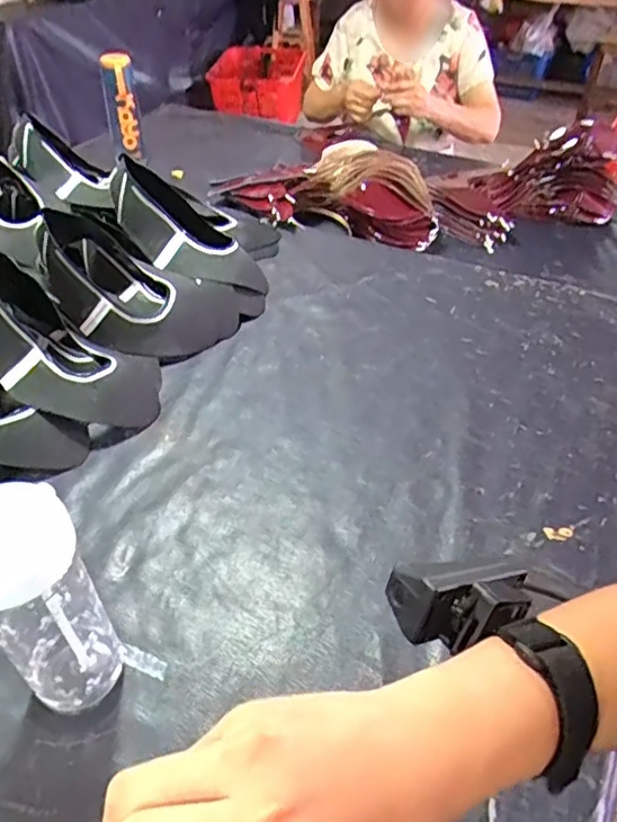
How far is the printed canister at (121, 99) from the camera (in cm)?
138.0
